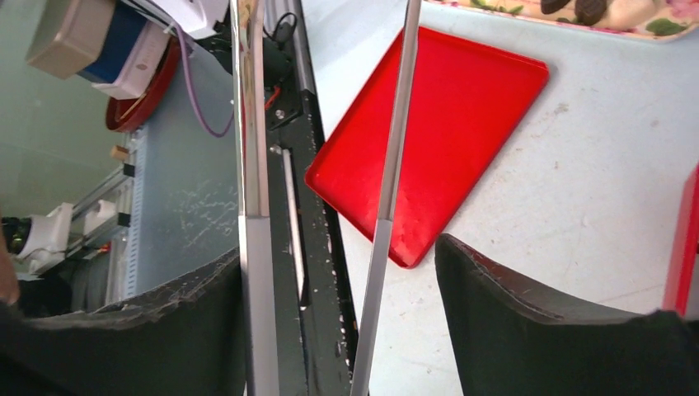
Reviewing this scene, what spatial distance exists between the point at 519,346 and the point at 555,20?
391mm

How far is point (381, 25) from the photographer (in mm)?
493

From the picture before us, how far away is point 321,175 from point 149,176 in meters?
0.48

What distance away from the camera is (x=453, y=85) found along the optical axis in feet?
1.32

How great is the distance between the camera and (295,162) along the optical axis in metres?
0.51

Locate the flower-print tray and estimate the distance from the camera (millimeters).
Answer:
[659, 29], 303 millimeters

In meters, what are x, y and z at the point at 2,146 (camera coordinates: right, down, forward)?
(-1.317, -0.195, 1.322)

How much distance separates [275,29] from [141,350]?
2.054 ft

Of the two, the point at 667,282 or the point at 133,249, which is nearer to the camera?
the point at 667,282

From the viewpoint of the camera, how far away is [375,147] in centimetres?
44.2

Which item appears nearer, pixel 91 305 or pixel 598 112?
pixel 598 112

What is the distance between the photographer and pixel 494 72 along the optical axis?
0.38 metres

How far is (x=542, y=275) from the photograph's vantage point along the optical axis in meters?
0.31

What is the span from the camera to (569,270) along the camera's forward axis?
297 mm

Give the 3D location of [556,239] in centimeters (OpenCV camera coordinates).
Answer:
(17.8, 3.6, 30.8)

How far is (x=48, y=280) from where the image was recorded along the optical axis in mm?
843

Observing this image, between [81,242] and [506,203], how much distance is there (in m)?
0.93

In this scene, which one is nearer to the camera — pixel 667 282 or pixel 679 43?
pixel 667 282
